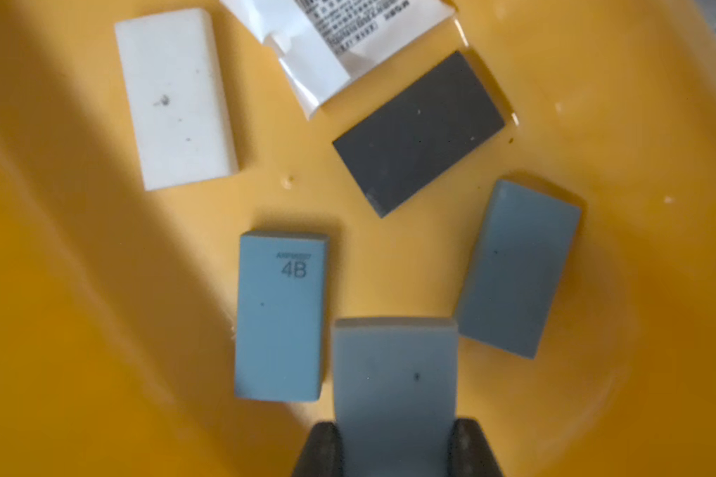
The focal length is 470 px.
Which is safer from a crop that removes the bottom part of the photo, the plain blue-grey eraser near column 518, row 268 or the dark eraser near column 419, row 131?

The dark eraser.

A gripper sweeps horizontally across the image from the left edge to the right edge. Which does it pass first, the plain blue-grey eraser near column 518, row 268 or the white eraser near column 180, row 96?

The white eraser.

Would shifting the plain blue-grey eraser near column 518, row 268 a little to the right in the picture bring it closer to the white eraser near column 180, row 96 there?

No.

